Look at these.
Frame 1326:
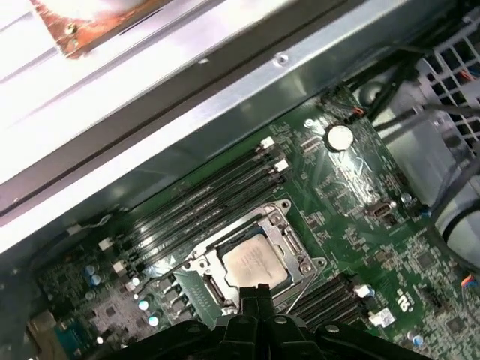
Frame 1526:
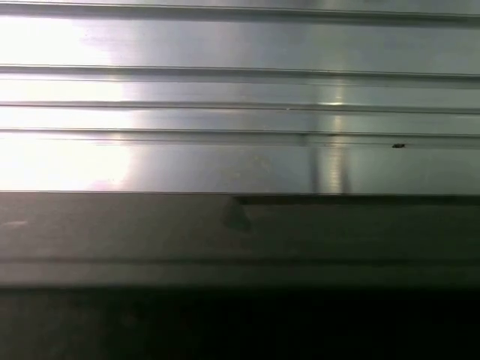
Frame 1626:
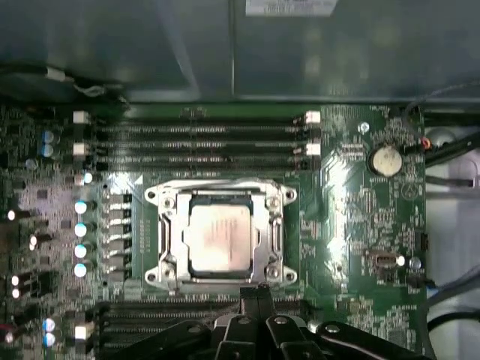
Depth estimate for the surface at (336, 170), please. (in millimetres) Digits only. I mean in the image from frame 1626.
205
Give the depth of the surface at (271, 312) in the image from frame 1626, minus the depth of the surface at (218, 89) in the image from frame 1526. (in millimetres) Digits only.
-69
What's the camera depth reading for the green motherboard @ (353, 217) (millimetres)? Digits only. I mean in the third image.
205
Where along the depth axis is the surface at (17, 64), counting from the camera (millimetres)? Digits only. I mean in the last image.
146
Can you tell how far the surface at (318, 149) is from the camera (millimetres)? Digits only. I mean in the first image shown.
244
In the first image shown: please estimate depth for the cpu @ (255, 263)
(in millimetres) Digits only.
235
